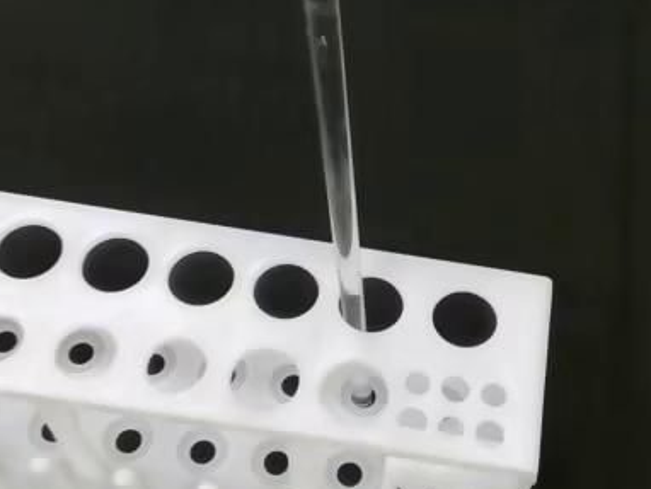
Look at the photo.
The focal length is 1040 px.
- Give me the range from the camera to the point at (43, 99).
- 49.9 cm, roughly.
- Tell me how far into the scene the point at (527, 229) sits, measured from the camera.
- Around 46.4 cm.
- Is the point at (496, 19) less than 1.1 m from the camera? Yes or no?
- yes
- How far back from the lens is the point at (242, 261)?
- Its depth is about 35.7 cm.
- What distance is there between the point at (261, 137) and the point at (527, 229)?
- Roughly 13.1 cm in a straight line.
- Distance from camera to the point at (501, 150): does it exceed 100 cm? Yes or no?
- no
